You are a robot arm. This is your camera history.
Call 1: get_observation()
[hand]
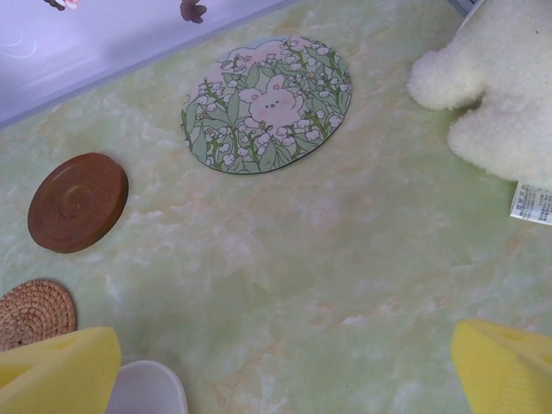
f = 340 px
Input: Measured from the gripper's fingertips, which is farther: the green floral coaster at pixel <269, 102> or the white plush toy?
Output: green floral coaster
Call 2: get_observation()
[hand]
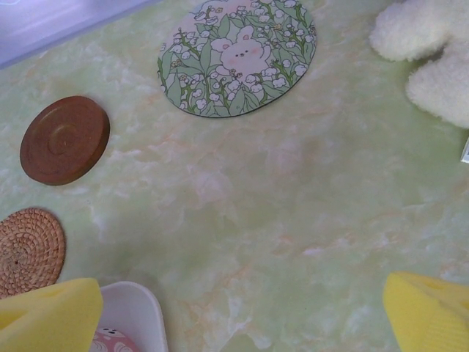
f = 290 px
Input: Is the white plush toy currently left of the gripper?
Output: nope
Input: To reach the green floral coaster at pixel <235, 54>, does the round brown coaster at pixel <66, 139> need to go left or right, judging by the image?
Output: right
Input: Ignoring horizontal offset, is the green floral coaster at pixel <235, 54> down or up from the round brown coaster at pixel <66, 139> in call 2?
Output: up
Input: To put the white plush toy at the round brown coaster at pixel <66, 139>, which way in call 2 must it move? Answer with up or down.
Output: down
